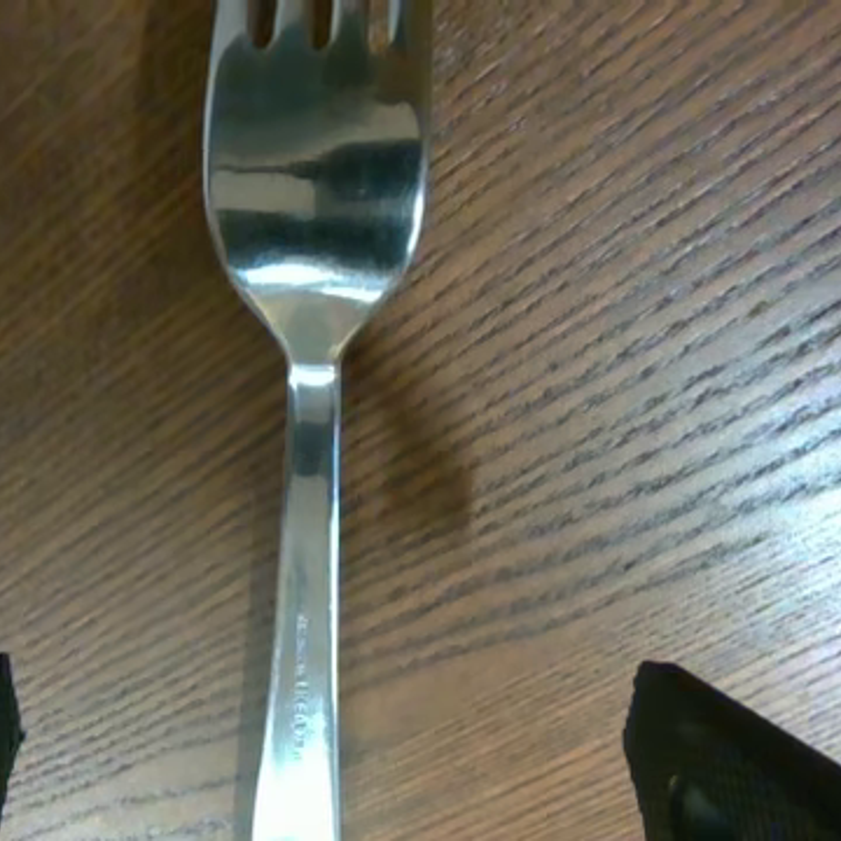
Is the handle seen at (309,540) left or right of the gripper, and by how much in metres? Format: JSON Use signs: + is left. Answer: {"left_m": 0.001}
What is the forward (approach-axis) distance from the jaw tips to the handle seen at (309,540) in metres? Format: JSON Answer: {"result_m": 0.028}
